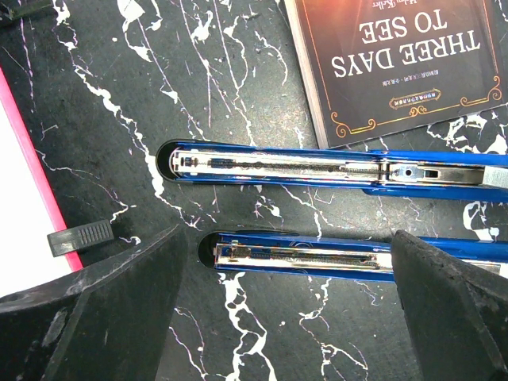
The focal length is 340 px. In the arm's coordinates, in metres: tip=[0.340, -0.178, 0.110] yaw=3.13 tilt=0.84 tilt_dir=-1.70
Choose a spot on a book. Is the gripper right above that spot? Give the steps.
Book: pixel (400, 63)
Spot straight below the gripper: (272, 213)
Gap right in the image ~ 0.087 m
Gap up in the image ~ 0.103 m
Image right, in the arm's axes = (cos(yaw), sin(yaw)) = (cos(3.13), sin(3.13)) = (-1.000, 0.012)
Image up, in the arm's axes = (-sin(yaw), cos(yaw)) = (-0.012, -1.000)
Move = gap right * image right + gap up * image up = 0.087 * (-1.000, 0.012) + 0.103 * (-0.012, -1.000) = (-0.088, -0.102) m
Target = tip + move = (0.340, -0.178) + (-0.088, -0.102) = (0.252, -0.280) m
Length of the move = sqrt((-0.088)**2 + (-0.102)**2) = 0.135 m
Lined up (within 0.02 m)? 0.135 >= 0.02, so no
